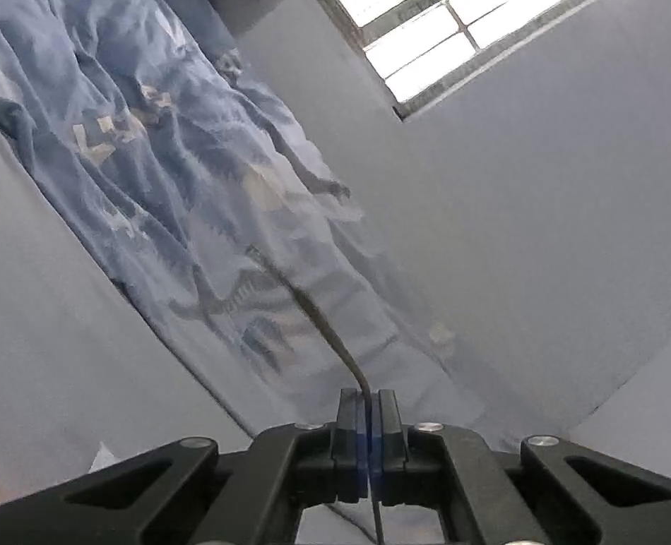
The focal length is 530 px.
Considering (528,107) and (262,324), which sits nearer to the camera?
(262,324)

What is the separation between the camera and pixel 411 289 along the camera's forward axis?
4.030 feet

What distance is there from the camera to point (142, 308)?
1.709 feet

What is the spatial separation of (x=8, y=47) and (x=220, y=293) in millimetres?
441

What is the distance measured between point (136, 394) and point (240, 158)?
51.3 cm

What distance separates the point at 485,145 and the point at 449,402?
734 millimetres

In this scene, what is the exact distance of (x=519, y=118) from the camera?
1376mm

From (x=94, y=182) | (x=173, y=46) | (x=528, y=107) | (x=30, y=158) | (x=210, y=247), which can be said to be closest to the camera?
(x=30, y=158)

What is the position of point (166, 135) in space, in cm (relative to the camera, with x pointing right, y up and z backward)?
(-26.0, 20.8, -75.9)

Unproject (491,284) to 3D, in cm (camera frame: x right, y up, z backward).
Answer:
(44.5, -3.6, -146.8)

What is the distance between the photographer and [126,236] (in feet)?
1.92

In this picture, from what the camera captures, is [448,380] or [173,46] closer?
[173,46]

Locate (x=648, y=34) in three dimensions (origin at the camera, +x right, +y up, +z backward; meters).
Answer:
(0.994, 0.771, -1.352)

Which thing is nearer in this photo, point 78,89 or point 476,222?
point 78,89

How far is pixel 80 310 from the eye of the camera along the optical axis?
409mm

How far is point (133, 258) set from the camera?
0.57 metres

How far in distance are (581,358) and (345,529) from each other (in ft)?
4.08

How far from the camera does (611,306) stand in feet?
5.09

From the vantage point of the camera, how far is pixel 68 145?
57.6cm

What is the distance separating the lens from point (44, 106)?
0.55m

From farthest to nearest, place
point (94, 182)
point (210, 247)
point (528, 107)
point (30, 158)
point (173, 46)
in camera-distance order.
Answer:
point (528, 107) → point (173, 46) → point (210, 247) → point (94, 182) → point (30, 158)

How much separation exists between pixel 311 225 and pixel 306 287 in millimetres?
122

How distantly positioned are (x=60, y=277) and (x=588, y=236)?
147.8 cm
